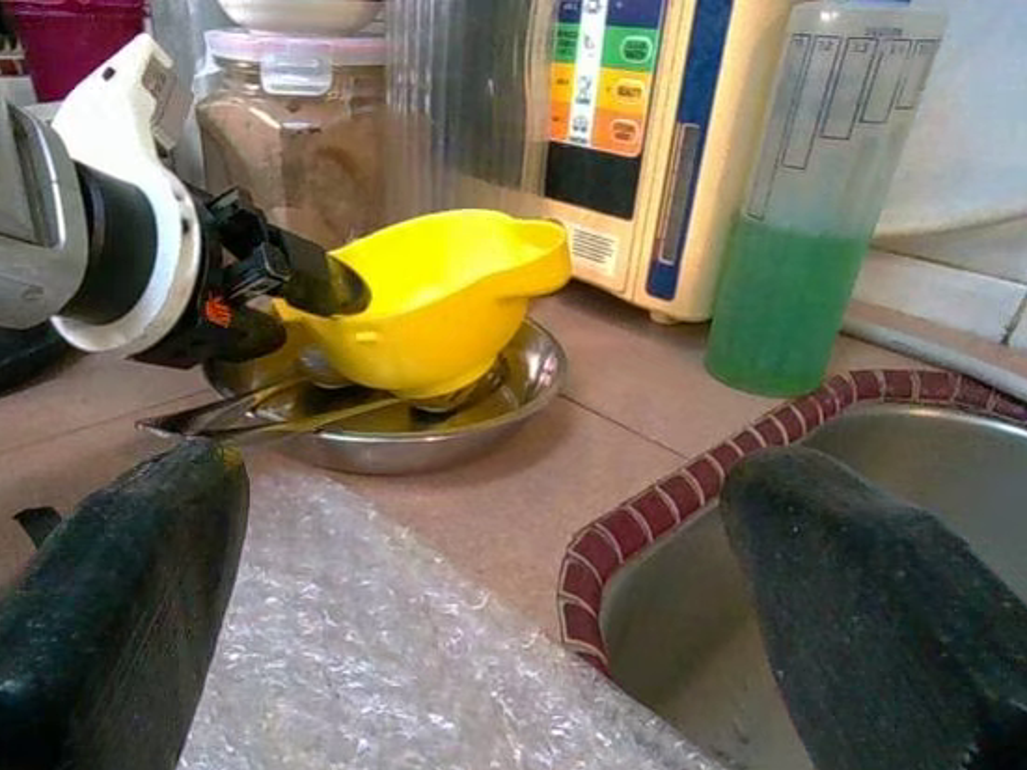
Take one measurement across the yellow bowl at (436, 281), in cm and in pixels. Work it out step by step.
Actual span ≈ 10.0 cm
Edge pixels: (344, 374), (503, 214)
Span in pixels = √((503 − 344)² + (374 − 214)²) = 226 px
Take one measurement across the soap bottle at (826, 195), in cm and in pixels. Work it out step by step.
Actual span ≈ 5.6 cm
Edge pixels: (754, 170), (879, 214)
Span in pixels = √((879 − 754)² + (214 − 170)²) = 133 px
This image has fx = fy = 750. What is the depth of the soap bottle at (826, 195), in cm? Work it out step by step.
Depth = focal length × actual span ÷ span in pixels = 750 × 5.6 ÷ 133 = 31.6 cm
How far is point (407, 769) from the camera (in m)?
0.169
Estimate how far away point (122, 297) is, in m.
0.226
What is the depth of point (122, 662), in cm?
6.3
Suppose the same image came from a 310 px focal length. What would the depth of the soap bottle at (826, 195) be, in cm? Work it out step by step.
Depth = focal length × actual span ÷ span in pixels = 310 × 5.6 ÷ 133 = 13.1 cm
